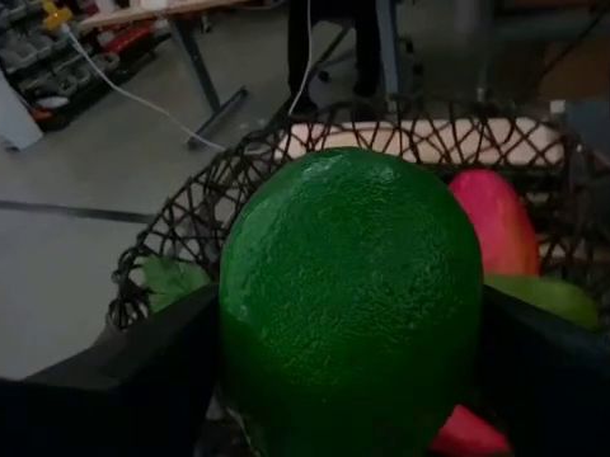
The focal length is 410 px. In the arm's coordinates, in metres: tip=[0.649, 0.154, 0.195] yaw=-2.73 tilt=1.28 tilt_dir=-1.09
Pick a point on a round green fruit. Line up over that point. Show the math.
Round green fruit: at (348, 298)
Going straight down, the gripper lands at: (352, 303)
Offset right in the image ≈ 0.002 m
Offset up in the image ≈ -0.020 m
Image right, in the arm's axes = (cos(yaw), sin(yaw)) = (cos(-2.73), sin(-2.73)) = (-0.916, -0.400)
Image up, in the arm's axes = (-sin(yaw), cos(yaw)) = (0.400, -0.916)
Move = offset right × image right + offset up × image up = 0.002 × (-0.916, -0.400) + (-0.020) × (0.400, -0.916) = (-0.010, 0.018) m
New position = tip + move = (0.649, 0.154) + (-0.010, 0.018) = (0.639, 0.172) m
Distance to move = √((-0.010)² + 0.018²) = 0.021 m
Lined up before the move (within 0.02 m)? 0.021 ≥ 0.02, so no
